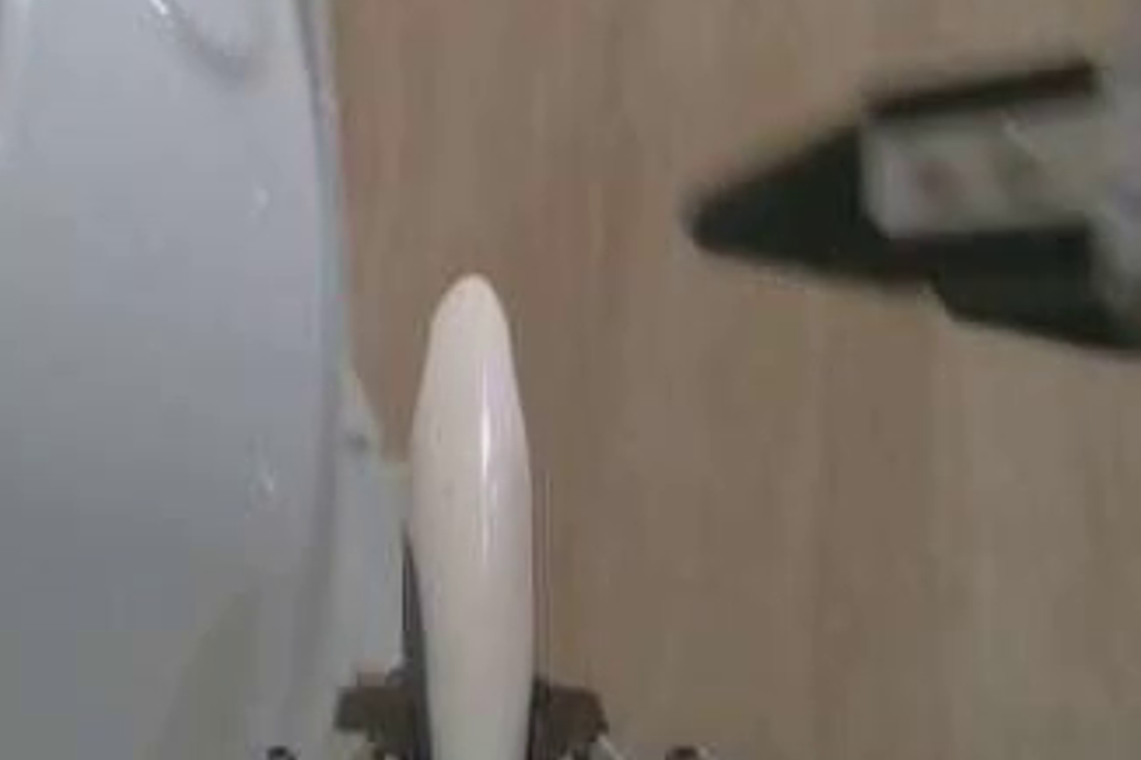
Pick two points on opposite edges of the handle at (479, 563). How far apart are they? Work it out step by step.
Real size ≈ 1.8 cm
Edge pixels: (411, 563), (533, 563)
Apparent size = 533 − 411 = 122 px
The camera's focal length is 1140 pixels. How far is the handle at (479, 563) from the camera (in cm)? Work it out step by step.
Depth = focal length × real size ÷ apparent size = 1140 × 1.8 ÷ 122 = 16.8 cm
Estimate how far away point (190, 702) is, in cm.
22.2
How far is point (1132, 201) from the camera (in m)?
0.124
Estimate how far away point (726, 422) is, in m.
0.500
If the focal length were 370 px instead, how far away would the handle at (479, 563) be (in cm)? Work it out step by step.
Depth = focal length × real size ÷ apparent size = 370 × 1.8 ÷ 122 = 5.5 cm
